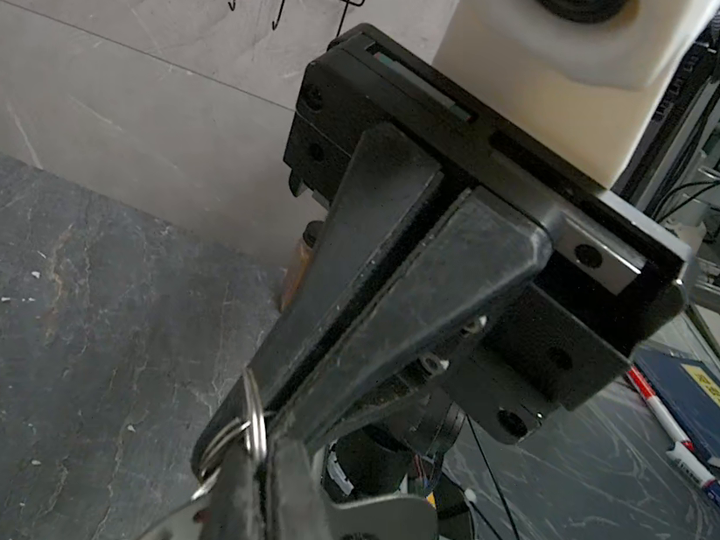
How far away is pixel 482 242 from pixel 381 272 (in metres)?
0.022

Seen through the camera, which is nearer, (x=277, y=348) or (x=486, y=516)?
(x=277, y=348)

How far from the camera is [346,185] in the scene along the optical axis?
0.432 ft

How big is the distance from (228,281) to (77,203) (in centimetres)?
22.2

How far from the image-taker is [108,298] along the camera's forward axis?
24.06 inches

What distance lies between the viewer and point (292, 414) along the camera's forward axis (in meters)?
0.117

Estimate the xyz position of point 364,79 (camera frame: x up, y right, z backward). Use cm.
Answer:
(4.5, 0.1, -14.4)

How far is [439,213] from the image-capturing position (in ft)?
0.471

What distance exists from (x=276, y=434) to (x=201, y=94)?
0.694 m

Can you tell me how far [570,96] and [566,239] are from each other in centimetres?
3.0

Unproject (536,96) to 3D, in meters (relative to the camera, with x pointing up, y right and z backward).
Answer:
(0.038, 0.040, -0.138)

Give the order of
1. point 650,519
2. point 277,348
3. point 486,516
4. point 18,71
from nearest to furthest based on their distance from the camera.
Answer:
point 277,348 < point 486,516 < point 650,519 < point 18,71

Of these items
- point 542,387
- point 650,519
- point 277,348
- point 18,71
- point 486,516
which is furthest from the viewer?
point 18,71

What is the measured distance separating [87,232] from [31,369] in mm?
214

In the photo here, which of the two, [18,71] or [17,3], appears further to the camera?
[18,71]

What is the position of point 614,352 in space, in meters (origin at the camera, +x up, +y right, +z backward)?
(-0.016, 0.056, -0.151)

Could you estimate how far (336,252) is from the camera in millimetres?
127

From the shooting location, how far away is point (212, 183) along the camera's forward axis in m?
0.792

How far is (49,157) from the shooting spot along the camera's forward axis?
79.3cm

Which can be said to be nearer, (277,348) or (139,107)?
(277,348)

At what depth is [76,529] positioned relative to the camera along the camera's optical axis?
0.433 meters

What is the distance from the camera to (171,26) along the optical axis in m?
0.695

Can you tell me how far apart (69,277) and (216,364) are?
0.185m
